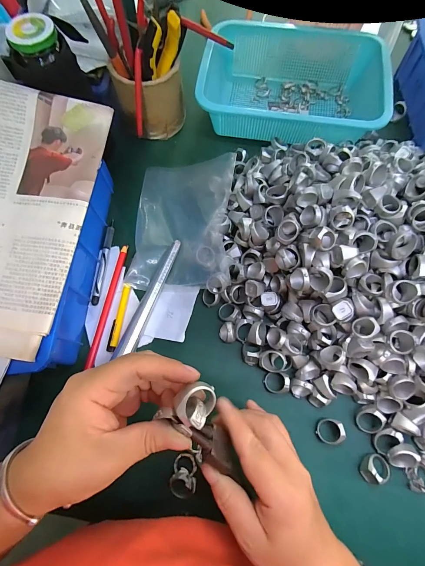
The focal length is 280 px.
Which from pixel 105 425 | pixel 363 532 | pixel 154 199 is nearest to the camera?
pixel 105 425

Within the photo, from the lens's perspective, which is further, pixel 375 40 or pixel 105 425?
pixel 375 40

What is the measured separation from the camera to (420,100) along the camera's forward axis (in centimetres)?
43.6

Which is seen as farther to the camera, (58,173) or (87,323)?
(87,323)

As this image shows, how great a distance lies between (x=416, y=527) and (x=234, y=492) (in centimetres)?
21.4

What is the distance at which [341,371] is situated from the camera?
315 millimetres

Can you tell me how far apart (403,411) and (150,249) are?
34.5cm

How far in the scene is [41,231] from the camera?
283mm

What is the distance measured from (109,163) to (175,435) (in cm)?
40.9

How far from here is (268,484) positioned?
0.654 ft

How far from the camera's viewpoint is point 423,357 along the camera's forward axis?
27.3 centimetres

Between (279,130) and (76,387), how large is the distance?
0.429 metres

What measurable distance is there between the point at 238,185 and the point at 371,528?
41.5 centimetres

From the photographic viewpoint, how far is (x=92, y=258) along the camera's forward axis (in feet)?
1.217

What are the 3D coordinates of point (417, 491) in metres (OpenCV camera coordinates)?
(0.206, 0.210, 0.286)

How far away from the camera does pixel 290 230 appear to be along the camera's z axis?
1.030 ft

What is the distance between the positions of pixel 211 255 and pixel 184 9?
547 millimetres

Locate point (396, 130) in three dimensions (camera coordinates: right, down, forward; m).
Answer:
(0.300, -0.248, 0.462)

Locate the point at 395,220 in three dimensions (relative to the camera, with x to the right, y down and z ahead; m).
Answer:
(0.199, -0.068, 0.310)

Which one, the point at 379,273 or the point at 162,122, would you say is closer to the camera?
the point at 379,273

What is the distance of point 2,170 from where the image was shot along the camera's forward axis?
0.302 meters

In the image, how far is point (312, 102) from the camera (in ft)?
1.550

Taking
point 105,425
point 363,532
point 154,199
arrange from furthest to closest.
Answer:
point 154,199
point 363,532
point 105,425
